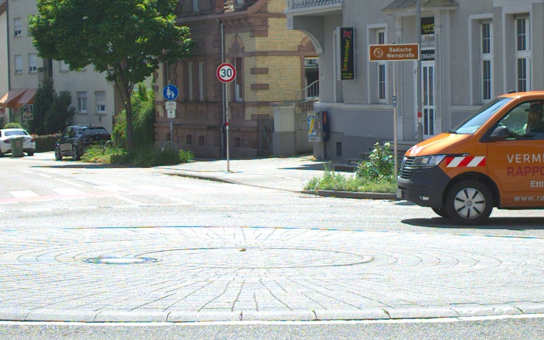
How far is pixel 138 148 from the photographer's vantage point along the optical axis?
55563mm

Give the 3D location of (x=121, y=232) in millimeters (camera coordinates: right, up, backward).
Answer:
(-1911, -790, -17825)

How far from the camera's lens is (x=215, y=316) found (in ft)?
31.1

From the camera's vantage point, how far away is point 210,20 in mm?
57164

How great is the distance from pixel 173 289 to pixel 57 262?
105 inches

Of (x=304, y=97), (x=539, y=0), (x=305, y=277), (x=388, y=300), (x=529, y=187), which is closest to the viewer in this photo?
(x=388, y=300)

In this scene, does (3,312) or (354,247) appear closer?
(3,312)

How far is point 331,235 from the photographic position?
17.8 metres

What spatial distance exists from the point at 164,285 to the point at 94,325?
236 centimetres

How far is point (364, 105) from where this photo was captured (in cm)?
4258

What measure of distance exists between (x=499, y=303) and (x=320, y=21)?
36729mm

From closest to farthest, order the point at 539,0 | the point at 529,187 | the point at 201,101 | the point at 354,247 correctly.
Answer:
the point at 354,247, the point at 529,187, the point at 539,0, the point at 201,101

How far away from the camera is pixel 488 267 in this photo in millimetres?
13639

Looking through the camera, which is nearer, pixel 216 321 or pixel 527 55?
pixel 216 321

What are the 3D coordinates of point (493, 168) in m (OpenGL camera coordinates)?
(3.14, 0.02, -19.95)

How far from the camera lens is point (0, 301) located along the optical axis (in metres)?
10.4

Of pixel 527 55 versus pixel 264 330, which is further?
pixel 527 55

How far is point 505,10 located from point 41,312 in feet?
89.6

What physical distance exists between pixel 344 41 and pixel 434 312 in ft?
121

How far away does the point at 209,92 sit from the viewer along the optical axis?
5779 cm

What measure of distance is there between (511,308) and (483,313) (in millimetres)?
423

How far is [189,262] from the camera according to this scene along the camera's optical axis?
1372cm

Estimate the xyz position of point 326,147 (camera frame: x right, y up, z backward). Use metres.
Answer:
(1.85, 0.75, -47.41)
